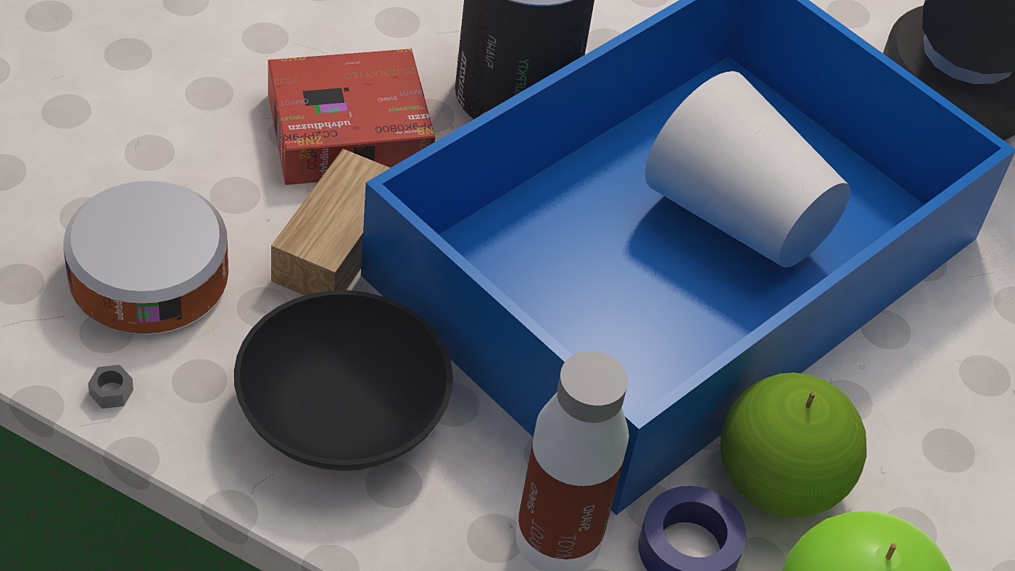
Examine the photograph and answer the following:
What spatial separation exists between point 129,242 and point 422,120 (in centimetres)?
18.7

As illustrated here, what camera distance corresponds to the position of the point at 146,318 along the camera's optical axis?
936mm

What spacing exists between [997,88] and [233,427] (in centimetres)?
50.4

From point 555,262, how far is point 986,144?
24.8 cm

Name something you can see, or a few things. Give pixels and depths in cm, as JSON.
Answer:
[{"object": "cup", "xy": [747, 171], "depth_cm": 97.3}, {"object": "block", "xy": [326, 230], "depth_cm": 97.0}]

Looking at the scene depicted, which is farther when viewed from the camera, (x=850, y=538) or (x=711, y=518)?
(x=711, y=518)

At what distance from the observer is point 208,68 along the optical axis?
1.08 metres

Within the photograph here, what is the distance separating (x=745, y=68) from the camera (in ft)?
3.69

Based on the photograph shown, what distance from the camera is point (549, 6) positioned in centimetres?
99.1

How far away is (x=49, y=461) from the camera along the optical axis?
1801mm

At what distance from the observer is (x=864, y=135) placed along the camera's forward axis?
107.4 cm

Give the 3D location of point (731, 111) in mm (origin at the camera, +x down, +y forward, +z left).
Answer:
(-95, 985, -122)

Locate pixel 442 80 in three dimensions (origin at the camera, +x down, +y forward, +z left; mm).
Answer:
(-124, 1096, 39)

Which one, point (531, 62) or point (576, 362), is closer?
point (576, 362)

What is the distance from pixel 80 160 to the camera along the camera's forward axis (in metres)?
1.02

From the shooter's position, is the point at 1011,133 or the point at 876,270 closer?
the point at 876,270

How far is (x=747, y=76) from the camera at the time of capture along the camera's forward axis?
1120 millimetres

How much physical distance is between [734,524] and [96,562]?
996mm
